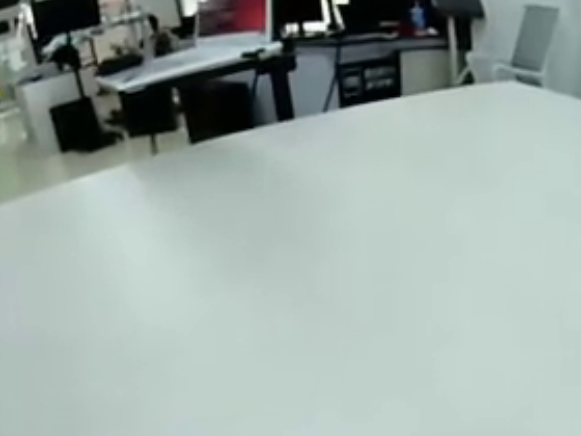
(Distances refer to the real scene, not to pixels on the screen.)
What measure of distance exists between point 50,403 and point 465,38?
267.3 cm

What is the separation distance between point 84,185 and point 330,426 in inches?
17.04

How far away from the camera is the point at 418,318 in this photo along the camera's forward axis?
25.3cm

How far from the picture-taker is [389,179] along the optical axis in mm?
445

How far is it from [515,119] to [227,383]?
67.3 centimetres

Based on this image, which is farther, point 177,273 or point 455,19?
point 455,19

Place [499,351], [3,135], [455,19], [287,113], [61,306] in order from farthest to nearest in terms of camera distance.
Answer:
[3,135]
[455,19]
[287,113]
[61,306]
[499,351]

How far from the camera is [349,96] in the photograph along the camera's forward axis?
7.081 ft

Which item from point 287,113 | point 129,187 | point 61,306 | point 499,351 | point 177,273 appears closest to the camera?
point 499,351

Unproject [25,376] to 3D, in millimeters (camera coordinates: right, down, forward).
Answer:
(-146, 93, 206)

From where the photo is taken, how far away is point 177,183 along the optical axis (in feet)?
1.55

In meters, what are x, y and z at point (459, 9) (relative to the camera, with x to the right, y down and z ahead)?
(1.012, -1.119, 2.134)

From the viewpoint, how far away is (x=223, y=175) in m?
0.48

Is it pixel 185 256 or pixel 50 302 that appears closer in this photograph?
pixel 50 302

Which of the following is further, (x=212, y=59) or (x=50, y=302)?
(x=212, y=59)

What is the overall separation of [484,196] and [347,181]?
0.14m

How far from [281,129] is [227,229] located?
31.1cm

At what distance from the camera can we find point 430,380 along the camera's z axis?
0.682 ft

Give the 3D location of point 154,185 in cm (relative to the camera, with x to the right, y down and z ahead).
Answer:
(-14.8, -3.6, 46.7)

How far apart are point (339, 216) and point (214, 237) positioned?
10.6 cm

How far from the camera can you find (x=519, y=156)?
500 mm

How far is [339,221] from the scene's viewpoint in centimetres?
36.8

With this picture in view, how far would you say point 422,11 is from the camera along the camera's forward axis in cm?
238.7
